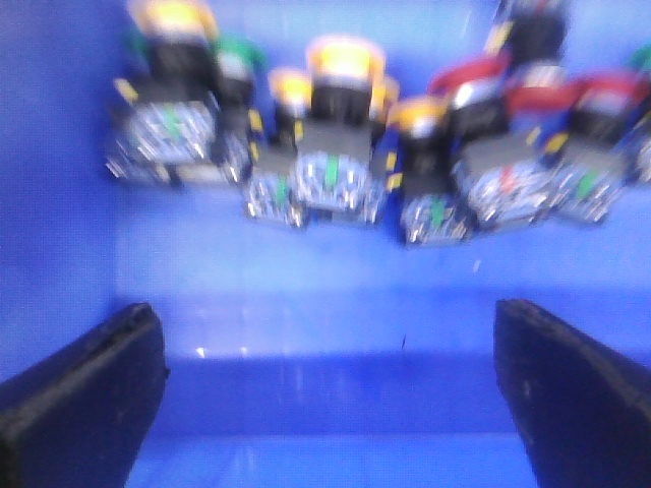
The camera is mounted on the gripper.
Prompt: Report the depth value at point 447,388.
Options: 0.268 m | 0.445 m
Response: 0.268 m

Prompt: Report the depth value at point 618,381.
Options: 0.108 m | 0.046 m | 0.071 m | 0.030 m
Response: 0.071 m

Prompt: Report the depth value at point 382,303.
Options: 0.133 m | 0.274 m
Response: 0.274 m

